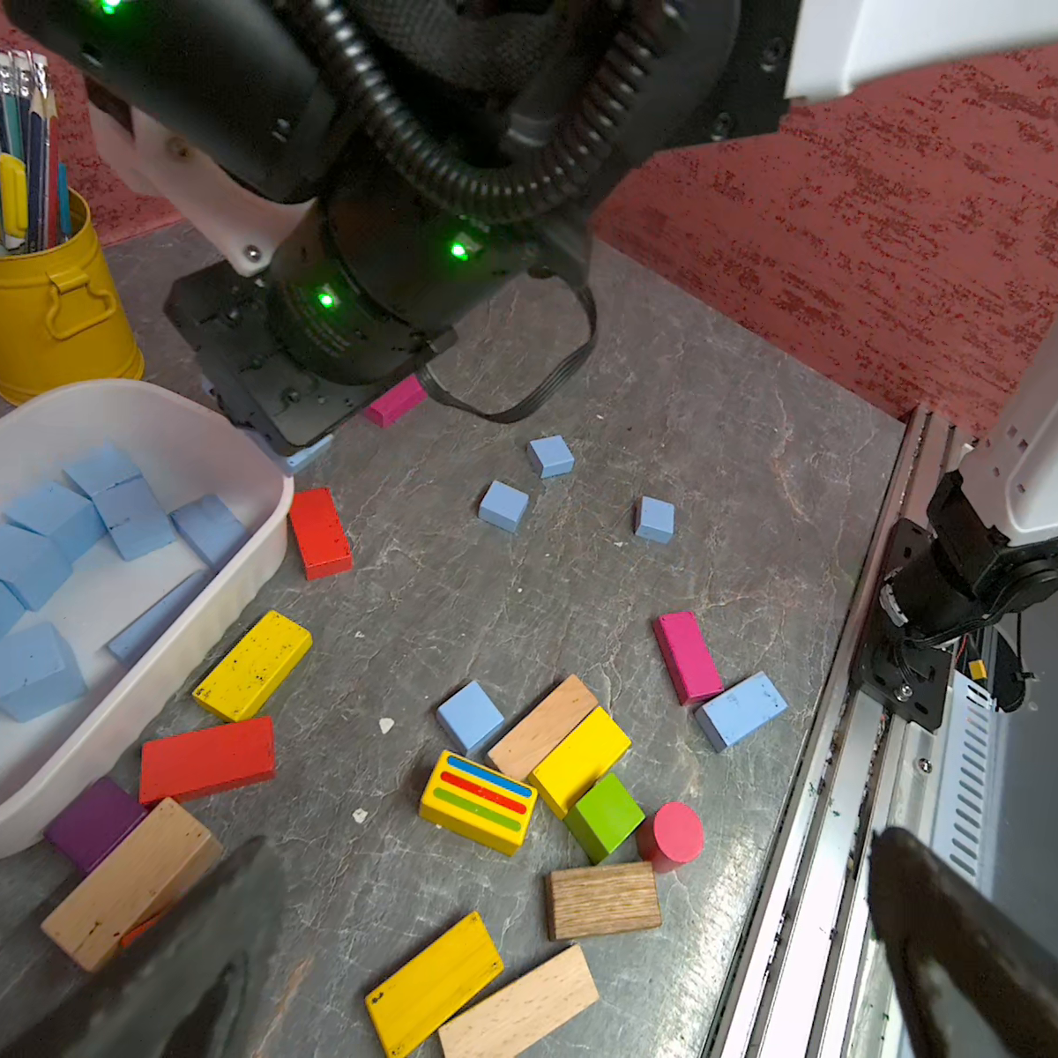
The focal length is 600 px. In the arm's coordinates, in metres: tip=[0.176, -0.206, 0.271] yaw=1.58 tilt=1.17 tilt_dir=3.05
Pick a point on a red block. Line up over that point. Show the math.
Red block: pixel (221, 758)
Where the gripper would land: (456, 987)
Error right in the image ≈ -0.133 m
Error up in the image ≈ 0.089 m
Image right, in the arm's axes = (cos(yaw), sin(yaw)) = (cos(1.58), sin(1.58)) = (-0.009, 1.000)
Image up, in the arm's axes = (-sin(yaw), cos(yaw)) = (-1.000, -0.009)
Move = error right × image right + error up × image up = -0.133 × (-0.009, 1.000) + 0.089 × (-1.000, -0.009) = (-0.088, -0.134) m
New position = tip + move = (0.176, -0.206) + (-0.088, -0.134) = (0.088, -0.340) m
Length of the move = √((-0.088)² + (-0.134)²) = 0.160 m
Lined up to begin with (within 0.02 m)? 0.160 ≥ 0.02, so no
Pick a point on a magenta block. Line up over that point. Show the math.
Magenta block: pixel (697, 681)
Where the gripper would land: (456, 987)
Error right in the image ≈ 0.144 m
Error up in the image ≈ 0.162 m
Image right, in the arm's axes = (cos(yaw), sin(yaw)) = (cos(1.58), sin(1.58)) = (-0.009, 1.000)
Image up, in the arm's axes = (-sin(yaw), cos(yaw)) = (-1.000, -0.009)
Move = error right × image right + error up × image up = 0.144 × (-0.009, 1.000) + 0.162 × (-1.000, -0.009) = (-0.163, 0.143) m
New position = tip + move = (0.176, -0.206) + (-0.163, 0.143) = (0.013, -0.063) m
Length of the move = √((-0.163)² + 0.143²) = 0.217 m
Lined up to begin with (within 0.02 m)? 0.217 ≥ 0.02, so no
